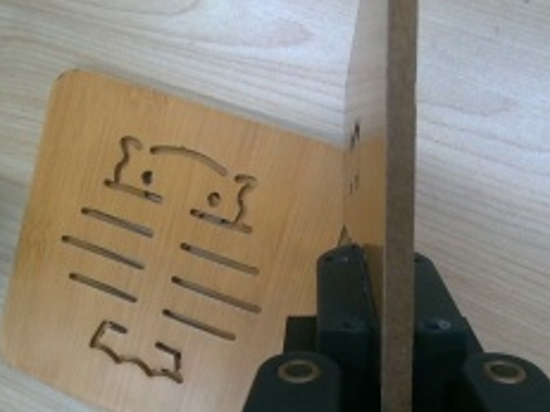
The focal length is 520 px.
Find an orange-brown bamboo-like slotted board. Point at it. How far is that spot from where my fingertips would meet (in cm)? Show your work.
Where the fingertips would meet: pixel (368, 287), depth ≈ 11.2 cm
Orange-brown bamboo-like slotted board: pixel (182, 220), depth ≈ 21.6 cm
Ahead = object depth - fingertip depth = 21.6 - 11.2 = 10.4 cm
Right of the fingertips ≈ -6.9 cm
Down from the fingertips ≈ -2.2 cm
Total distance = √(ahead² + right² + down²) = √(10.4² + (-6.9)² + (-2.2)²) = 12.7 cm
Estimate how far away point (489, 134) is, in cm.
19.8
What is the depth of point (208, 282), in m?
0.217
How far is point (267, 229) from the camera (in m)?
0.210
